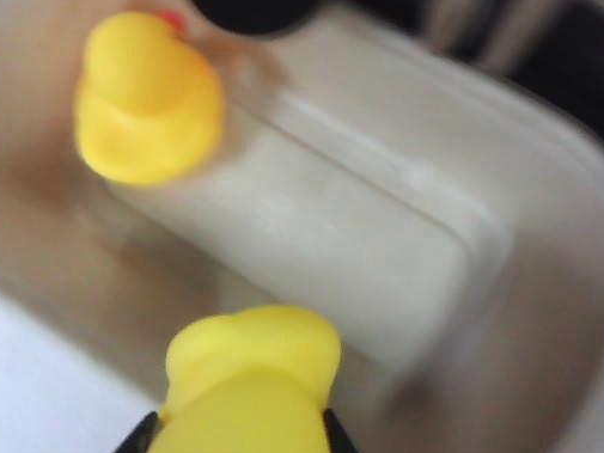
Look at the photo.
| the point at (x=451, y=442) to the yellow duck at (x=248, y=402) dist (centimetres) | 10 |
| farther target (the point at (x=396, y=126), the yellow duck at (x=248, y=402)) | point at (x=396, y=126) |
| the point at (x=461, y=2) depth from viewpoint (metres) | 0.11 |
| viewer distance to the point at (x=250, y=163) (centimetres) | 18 |
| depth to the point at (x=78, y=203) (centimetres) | 19 |
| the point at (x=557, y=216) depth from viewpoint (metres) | 0.14 |
